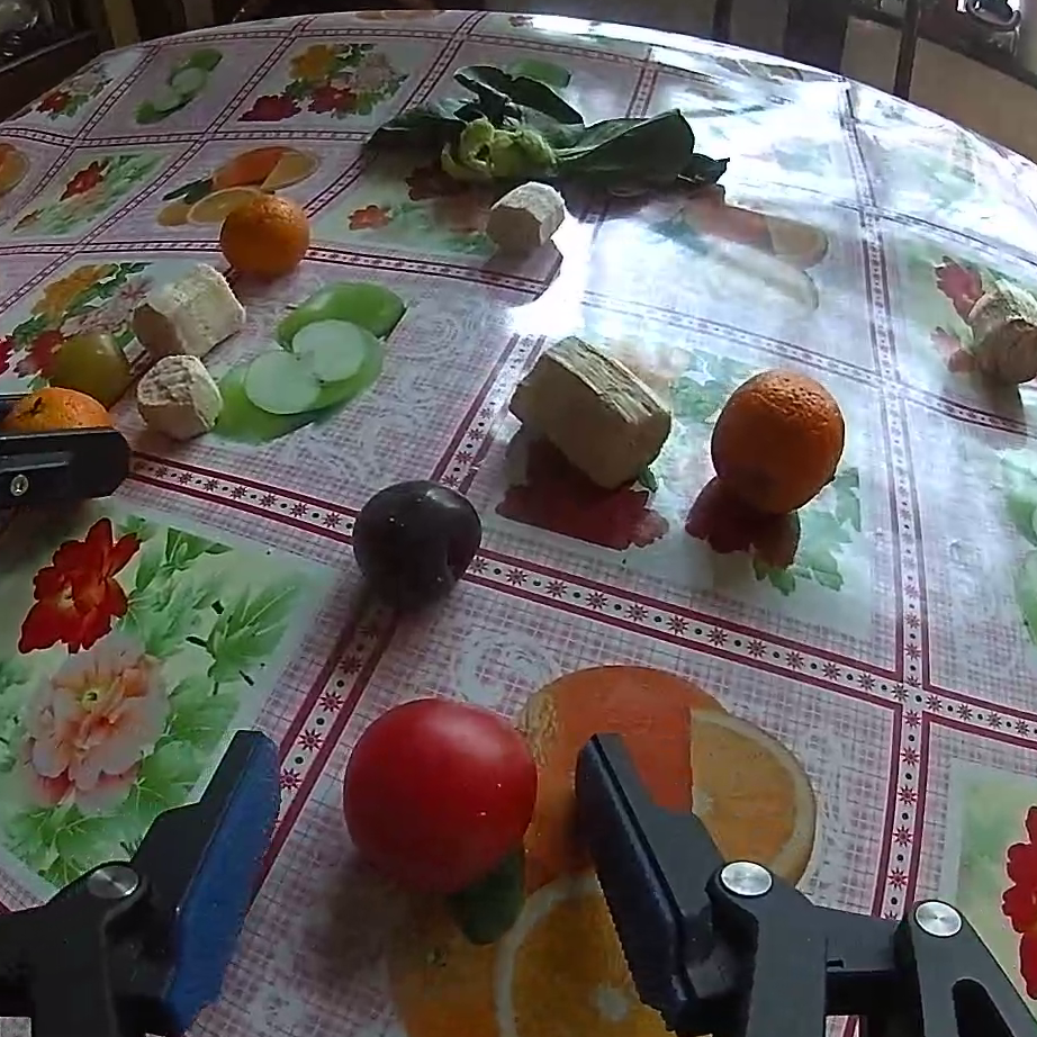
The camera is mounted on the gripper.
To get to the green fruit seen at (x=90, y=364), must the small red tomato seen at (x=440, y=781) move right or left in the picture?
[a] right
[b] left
b
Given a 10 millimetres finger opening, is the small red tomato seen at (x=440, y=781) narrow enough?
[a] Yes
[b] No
b
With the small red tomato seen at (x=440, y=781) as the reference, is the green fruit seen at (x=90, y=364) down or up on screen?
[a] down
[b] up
b
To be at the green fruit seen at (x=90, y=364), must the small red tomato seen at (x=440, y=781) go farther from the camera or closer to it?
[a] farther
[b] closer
a
